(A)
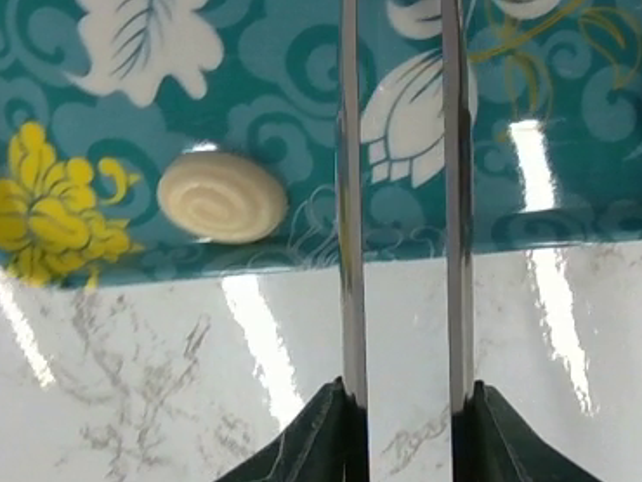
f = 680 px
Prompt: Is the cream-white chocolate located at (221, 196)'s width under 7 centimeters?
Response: Yes

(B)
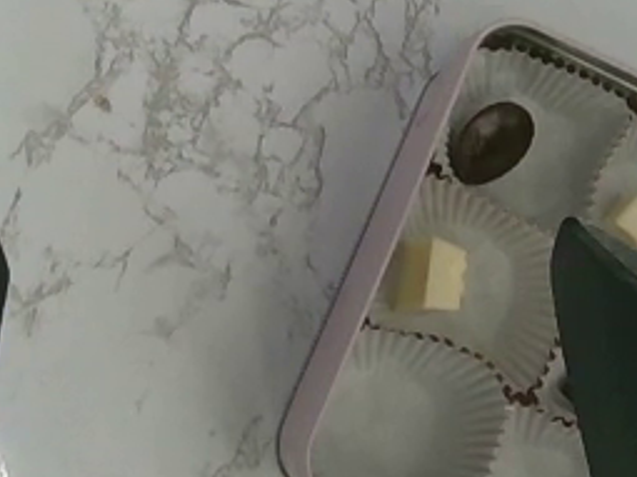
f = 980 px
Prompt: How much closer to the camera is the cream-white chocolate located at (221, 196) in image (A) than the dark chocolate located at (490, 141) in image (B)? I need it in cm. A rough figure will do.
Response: 17 centimeters

